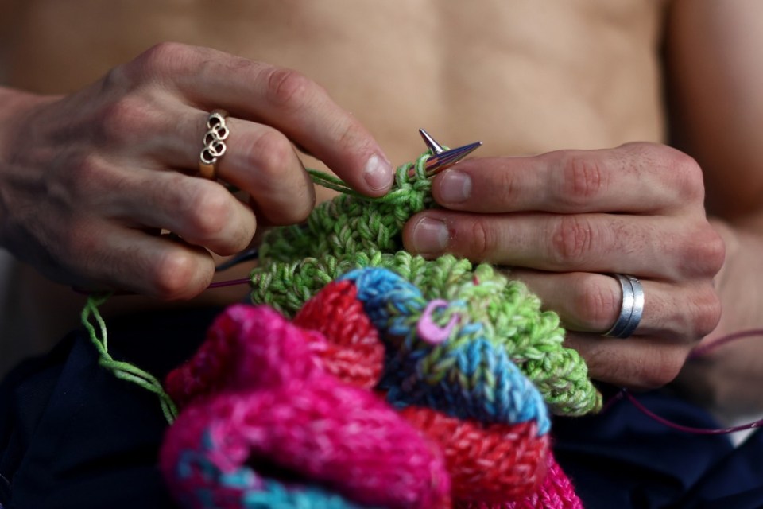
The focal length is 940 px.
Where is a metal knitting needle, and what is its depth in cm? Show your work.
Position in the image: (443, 154)
Opposite edges: (408, 171), (481, 145)
Apparent size = √((481 − 408)² + (171 − 145)²) = 77 px
Actual size ≈ 2.1 cm
Depth = focal length × actual size ÷ apparent size = 940 × 2.1 ÷ 77 = 25.6 cm
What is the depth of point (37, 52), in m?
0.340
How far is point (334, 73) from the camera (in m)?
0.334
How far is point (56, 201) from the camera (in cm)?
27.1
